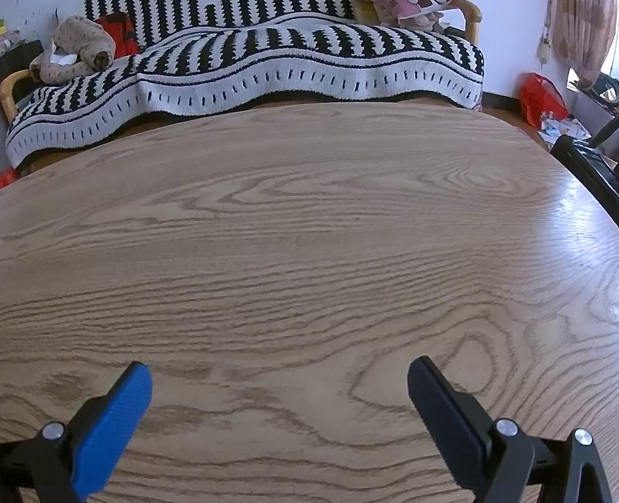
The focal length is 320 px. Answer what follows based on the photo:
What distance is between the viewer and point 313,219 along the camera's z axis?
25.2cm

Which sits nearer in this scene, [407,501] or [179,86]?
[407,501]

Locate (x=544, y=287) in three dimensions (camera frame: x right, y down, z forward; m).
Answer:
(0.190, 0.024, 0.201)

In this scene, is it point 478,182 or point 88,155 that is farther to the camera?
point 88,155

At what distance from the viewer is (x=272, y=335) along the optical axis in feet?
0.60

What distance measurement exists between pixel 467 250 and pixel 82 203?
0.39 metres

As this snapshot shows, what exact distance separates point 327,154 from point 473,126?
0.810 ft

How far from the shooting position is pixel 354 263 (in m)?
0.22

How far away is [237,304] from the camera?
7.80 inches

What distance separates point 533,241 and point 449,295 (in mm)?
122

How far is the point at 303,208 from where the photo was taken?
261mm

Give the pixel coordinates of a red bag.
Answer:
(542, 99)

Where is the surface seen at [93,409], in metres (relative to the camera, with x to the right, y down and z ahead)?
(-0.062, 0.045, 0.066)

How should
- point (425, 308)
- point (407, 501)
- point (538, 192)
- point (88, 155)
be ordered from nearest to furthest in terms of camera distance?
point (407, 501)
point (425, 308)
point (538, 192)
point (88, 155)

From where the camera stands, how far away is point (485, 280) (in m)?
0.21

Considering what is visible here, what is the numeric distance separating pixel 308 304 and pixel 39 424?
0.21 m

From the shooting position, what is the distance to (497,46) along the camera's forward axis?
4.465ft

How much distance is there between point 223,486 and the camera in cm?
12.1
